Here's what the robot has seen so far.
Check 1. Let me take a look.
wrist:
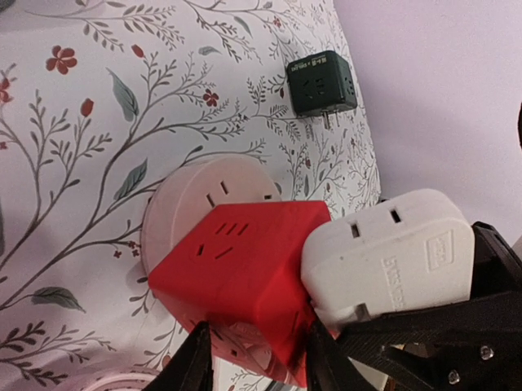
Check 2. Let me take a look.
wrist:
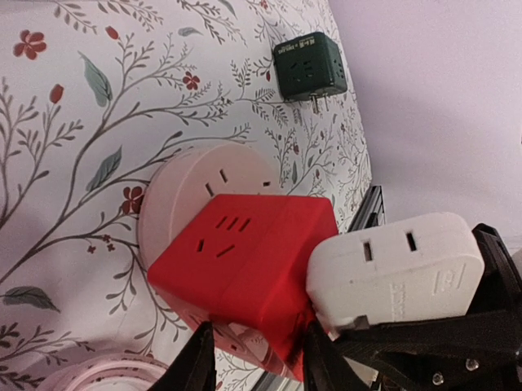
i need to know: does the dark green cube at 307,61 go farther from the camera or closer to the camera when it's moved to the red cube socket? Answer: Closer.
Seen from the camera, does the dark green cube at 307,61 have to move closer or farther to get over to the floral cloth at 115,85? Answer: Closer.
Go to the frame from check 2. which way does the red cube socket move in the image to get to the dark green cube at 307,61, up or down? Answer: Up.
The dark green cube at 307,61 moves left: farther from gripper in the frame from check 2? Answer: No.
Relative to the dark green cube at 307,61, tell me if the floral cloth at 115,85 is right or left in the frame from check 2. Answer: Left.
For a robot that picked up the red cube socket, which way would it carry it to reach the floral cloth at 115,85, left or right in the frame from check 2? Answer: Left.
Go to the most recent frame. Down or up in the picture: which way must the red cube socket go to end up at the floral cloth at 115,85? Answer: Up.
